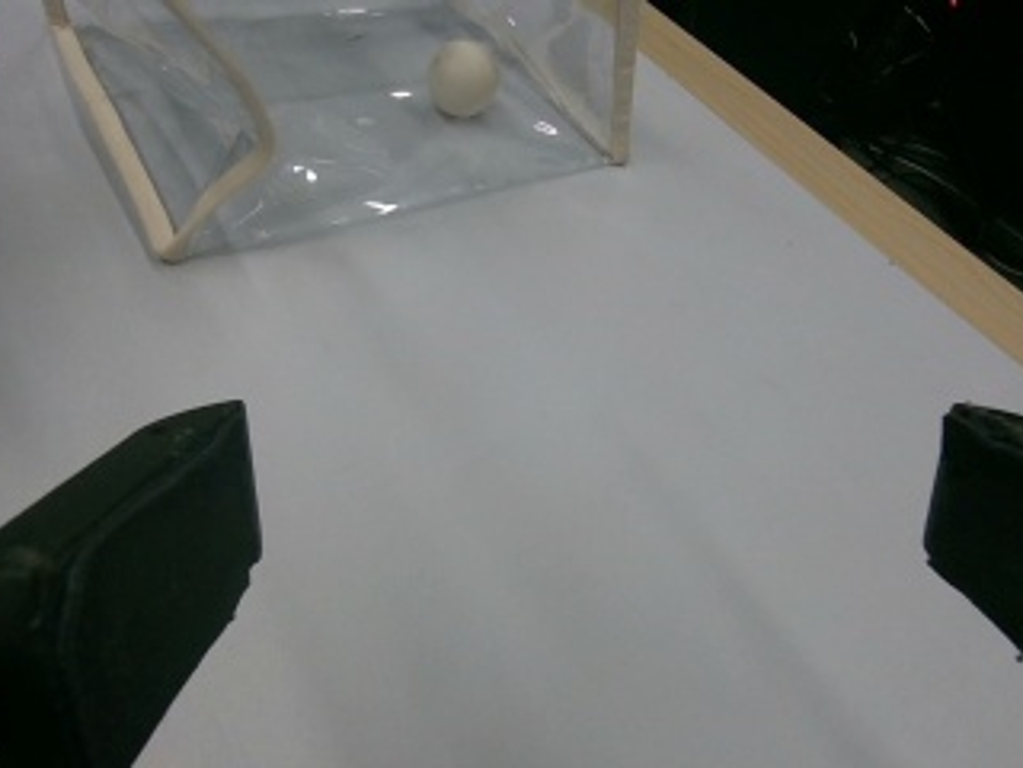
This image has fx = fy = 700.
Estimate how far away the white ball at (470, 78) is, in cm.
38.1
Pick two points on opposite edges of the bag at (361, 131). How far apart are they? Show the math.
Actual size ≈ 26.6 cm
Edge pixels: (91, 131), (628, 131)
Apparent size = 628 − 91 = 537 px
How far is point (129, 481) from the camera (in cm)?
6.5
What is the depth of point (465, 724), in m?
0.202
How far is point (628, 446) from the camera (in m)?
0.273
